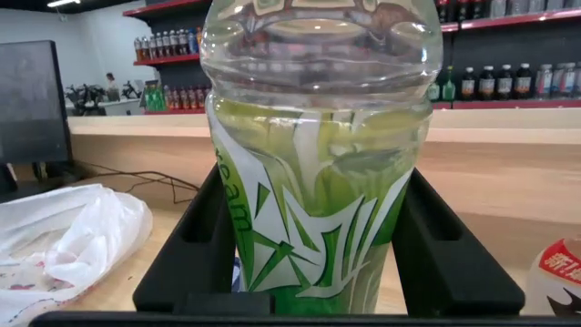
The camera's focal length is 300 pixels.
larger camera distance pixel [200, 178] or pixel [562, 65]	pixel [562, 65]
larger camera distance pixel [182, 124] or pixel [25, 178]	pixel [25, 178]
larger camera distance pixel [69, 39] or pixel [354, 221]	pixel [69, 39]
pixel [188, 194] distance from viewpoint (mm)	702
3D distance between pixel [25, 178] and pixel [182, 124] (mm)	630
